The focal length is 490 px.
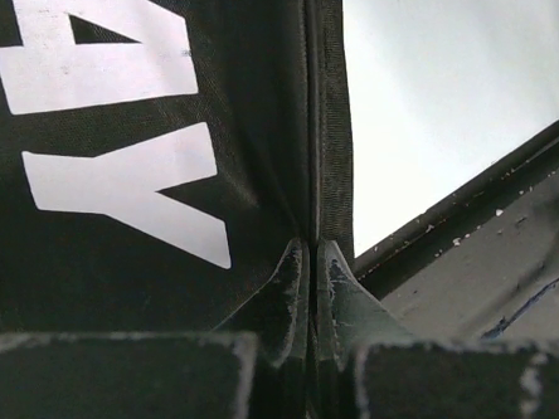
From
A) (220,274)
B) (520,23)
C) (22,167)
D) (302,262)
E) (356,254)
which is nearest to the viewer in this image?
(302,262)

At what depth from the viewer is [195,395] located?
0.033 meters

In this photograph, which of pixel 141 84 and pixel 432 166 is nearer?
pixel 141 84

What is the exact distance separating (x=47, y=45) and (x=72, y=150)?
0.108 feet

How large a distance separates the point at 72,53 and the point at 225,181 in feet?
0.213

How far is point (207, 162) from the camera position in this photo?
18.1 cm

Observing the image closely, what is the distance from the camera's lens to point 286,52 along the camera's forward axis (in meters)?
0.179

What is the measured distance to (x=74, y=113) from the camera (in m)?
0.162

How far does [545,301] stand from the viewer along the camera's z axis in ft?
0.882

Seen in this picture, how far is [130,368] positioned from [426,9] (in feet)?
0.729

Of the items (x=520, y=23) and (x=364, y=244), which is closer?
(x=364, y=244)

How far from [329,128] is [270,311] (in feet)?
0.389

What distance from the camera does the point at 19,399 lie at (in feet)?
0.111

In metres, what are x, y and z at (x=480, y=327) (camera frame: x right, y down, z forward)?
(0.105, 0.062, 0.249)

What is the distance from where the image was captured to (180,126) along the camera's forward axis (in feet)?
0.576

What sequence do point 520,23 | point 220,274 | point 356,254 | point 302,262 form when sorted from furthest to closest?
point 520,23
point 356,254
point 220,274
point 302,262

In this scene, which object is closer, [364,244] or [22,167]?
[22,167]

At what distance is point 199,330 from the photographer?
0.186m

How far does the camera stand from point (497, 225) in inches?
9.80

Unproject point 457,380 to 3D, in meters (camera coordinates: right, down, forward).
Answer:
(0.012, 0.011, 0.032)

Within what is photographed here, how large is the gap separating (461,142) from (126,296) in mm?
167

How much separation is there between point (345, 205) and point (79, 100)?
0.109 meters

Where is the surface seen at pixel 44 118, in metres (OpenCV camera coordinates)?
(-0.073, -0.029, 0.159)
